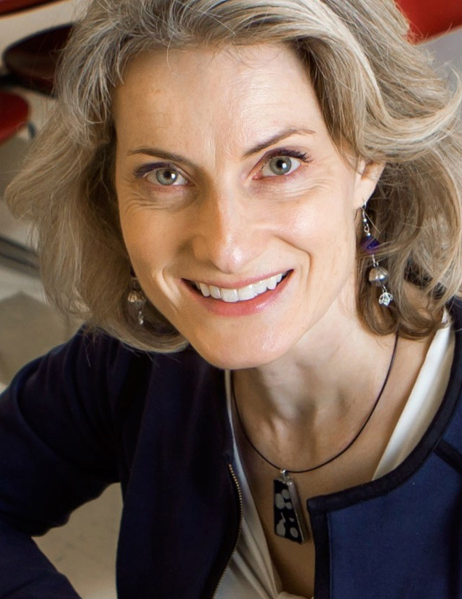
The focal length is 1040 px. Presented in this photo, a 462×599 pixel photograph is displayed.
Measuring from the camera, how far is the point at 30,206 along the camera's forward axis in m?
1.39

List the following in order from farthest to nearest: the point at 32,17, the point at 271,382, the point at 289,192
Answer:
1. the point at 32,17
2. the point at 271,382
3. the point at 289,192

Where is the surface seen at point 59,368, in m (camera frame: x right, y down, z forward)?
(-0.25, 0.10, 1.51)

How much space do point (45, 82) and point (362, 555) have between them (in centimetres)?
265

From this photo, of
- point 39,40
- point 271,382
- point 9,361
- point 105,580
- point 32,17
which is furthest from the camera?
point 32,17

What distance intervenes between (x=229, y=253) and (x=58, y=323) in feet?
7.52

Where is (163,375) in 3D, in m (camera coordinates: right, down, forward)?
(-0.09, 0.11, 1.44)

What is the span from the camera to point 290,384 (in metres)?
1.31

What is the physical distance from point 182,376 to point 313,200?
16.6 inches

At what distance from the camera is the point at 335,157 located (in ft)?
3.73

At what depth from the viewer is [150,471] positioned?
1.42 meters

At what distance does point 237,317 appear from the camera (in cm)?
115

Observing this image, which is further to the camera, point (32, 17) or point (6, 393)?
point (32, 17)

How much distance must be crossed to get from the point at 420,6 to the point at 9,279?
67.3 inches

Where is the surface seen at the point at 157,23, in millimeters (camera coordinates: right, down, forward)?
(-77, -290, 1085)

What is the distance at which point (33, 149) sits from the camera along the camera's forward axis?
132cm

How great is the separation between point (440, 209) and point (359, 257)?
0.12 m

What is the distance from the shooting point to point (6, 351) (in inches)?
125

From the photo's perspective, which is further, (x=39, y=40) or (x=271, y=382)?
(x=39, y=40)

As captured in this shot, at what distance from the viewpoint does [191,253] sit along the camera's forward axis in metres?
1.14

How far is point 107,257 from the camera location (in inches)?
56.7

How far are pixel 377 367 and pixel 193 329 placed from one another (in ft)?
0.81

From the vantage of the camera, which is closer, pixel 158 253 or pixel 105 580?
pixel 158 253
